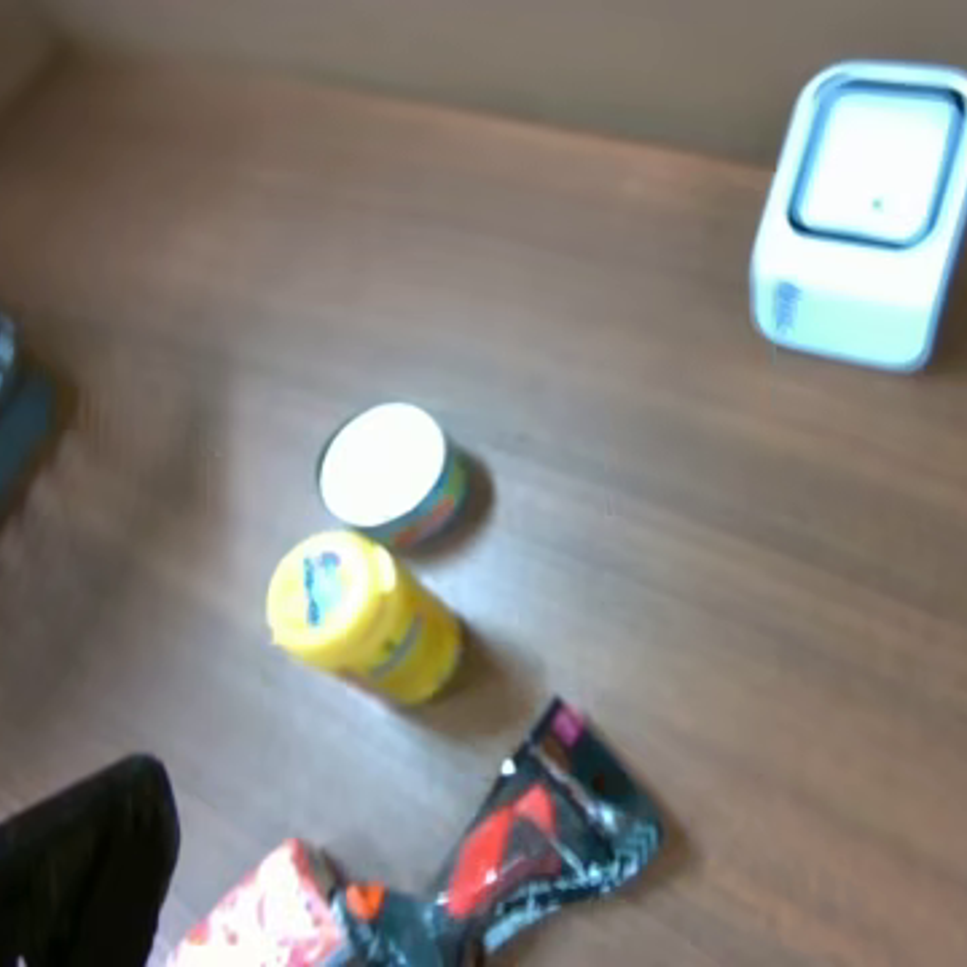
Operator: If the left and right halves of the photo were swapped, would the small white box at 887,143 end up in the left half?
Robot: yes
Operator: If this photo were rotated 90 degrees clockwise, would the small white box at 887,143 end up nearer the bottom or top?
Robot: bottom
